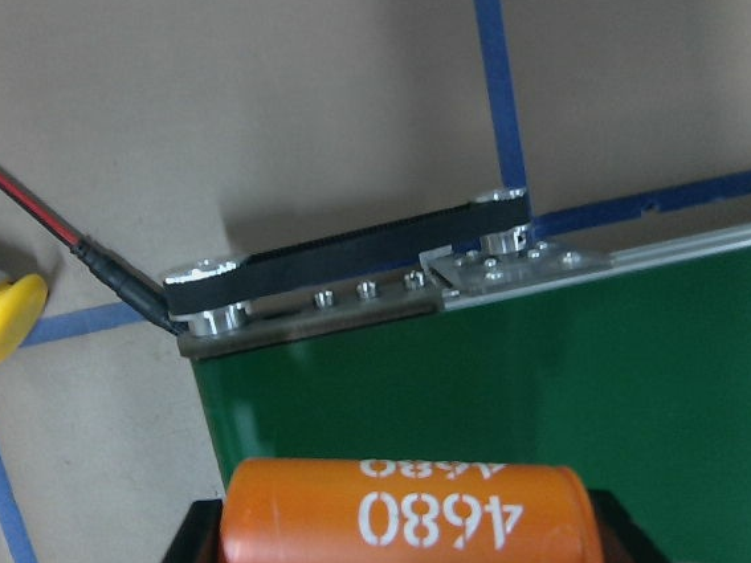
If the gripper traveled in a straight line from the camera to each object, which trip would be longer, the yellow button at (9, 309) or the orange cylinder at (331, 534)?
Answer: the yellow button
If the picture were flipped upside down, would the orange cylinder at (331, 534) be below the yellow button at (9, 309)?
Answer: no
Suppose scene points in front of the lens get negative z values. Which object's z is the minimum of the two, the yellow button at (9, 309) or the orange cylinder at (331, 534)?
Answer: the yellow button
Reading the photo as a north-up map, which of the orange cylinder at (331, 534) or the yellow button at (9, 309) would you reach first when walking in from its northern edge?
Answer: the yellow button
To set a sponge in the opposite half of the image from the yellow button at (9, 309), should the robot put it in the left or right half?
Answer: right
